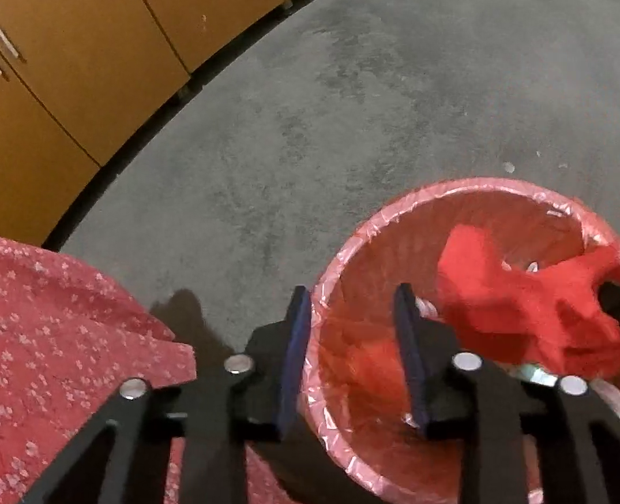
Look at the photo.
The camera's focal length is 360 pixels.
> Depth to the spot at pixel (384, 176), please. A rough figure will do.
roughly 0.64 m
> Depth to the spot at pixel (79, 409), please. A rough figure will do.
roughly 0.22 m
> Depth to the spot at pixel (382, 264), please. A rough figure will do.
roughly 0.32 m
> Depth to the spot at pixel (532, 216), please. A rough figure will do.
roughly 0.26 m
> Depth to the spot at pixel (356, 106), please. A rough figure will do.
roughly 0.74 m
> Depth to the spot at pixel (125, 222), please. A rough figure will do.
roughly 0.84 m
